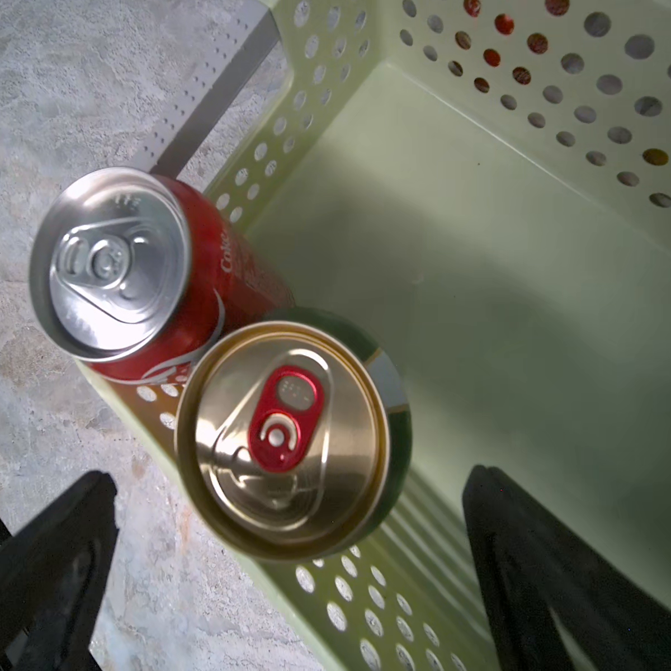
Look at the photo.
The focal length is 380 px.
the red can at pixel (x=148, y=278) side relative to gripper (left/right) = Left
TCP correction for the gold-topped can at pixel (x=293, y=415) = Right by 0.2 centimeters; up by 3.1 centimeters
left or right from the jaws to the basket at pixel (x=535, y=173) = Right
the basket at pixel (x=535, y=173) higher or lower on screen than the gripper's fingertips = Higher
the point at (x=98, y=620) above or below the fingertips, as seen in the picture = Below
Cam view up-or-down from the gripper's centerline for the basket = Up
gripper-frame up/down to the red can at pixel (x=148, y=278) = Up by 5.3 centimeters
